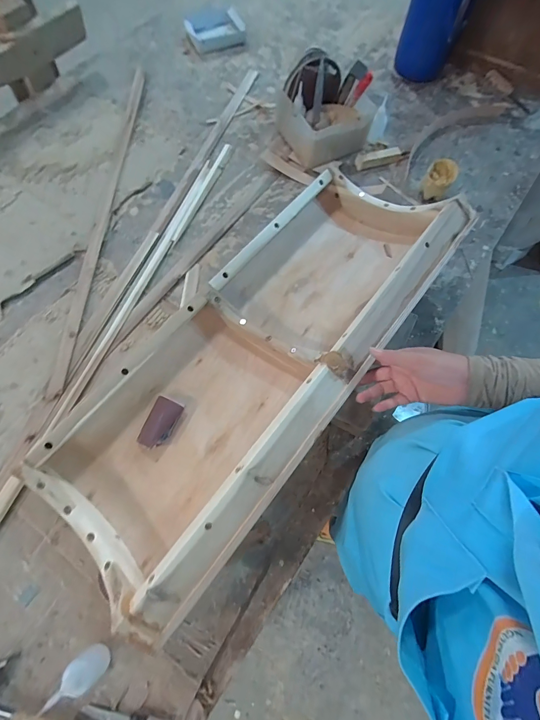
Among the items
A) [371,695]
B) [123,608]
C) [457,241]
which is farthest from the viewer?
[371,695]

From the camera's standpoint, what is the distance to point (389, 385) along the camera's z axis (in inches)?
17.14

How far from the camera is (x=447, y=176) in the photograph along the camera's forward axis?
0.660 m

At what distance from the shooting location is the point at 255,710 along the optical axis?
40.14 inches

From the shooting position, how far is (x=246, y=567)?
44.7 centimetres

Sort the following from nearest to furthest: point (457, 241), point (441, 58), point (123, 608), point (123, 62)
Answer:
point (123, 608) → point (457, 241) → point (123, 62) → point (441, 58)

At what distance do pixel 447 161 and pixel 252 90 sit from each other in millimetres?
487

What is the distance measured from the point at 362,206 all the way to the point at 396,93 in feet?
1.353

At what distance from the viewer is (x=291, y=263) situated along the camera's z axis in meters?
0.623

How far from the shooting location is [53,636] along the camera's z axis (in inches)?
16.58

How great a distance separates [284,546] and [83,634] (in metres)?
0.272

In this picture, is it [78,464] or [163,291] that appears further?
[163,291]

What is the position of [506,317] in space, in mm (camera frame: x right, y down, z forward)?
(1115, -198, 1526)

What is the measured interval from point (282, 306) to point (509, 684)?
50.1cm

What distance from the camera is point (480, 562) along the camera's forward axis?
187mm

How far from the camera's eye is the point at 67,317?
1.880ft

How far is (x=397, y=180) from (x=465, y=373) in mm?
527

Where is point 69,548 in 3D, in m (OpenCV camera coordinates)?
(-0.272, 0.258, 0.458)

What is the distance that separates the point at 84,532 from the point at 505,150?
1.094m

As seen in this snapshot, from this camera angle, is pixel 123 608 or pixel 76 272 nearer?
pixel 123 608

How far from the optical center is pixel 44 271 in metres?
0.613

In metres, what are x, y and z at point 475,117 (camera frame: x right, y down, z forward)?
(0.481, -0.563, 0.769)
